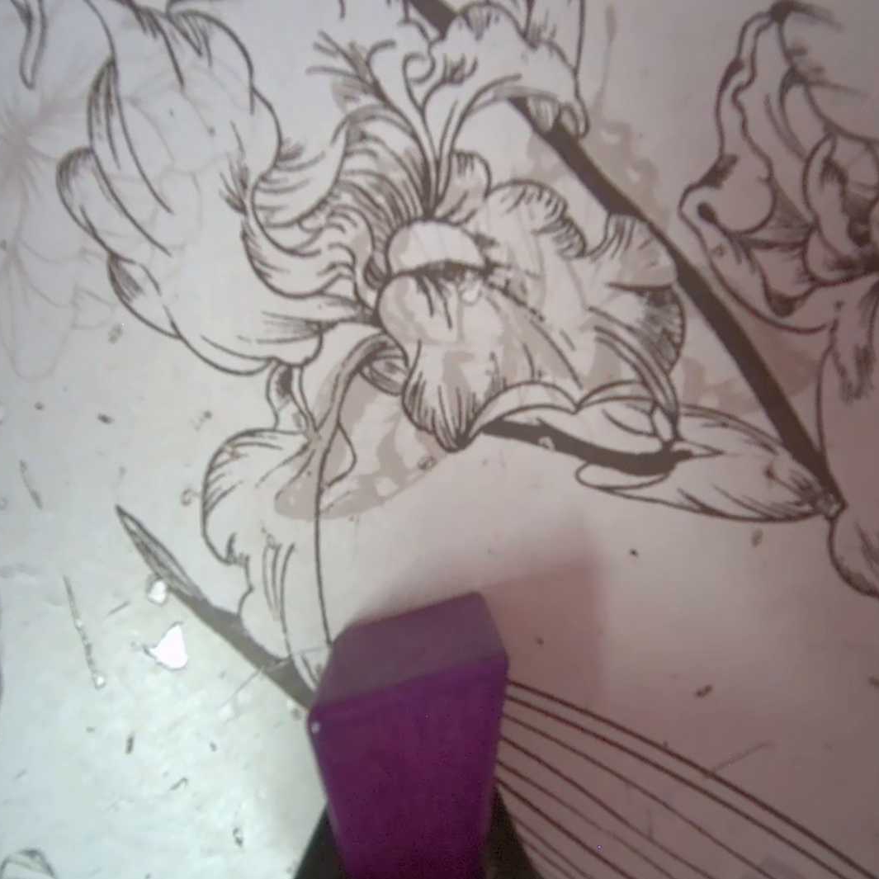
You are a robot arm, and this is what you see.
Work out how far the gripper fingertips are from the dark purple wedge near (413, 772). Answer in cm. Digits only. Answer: 3.1
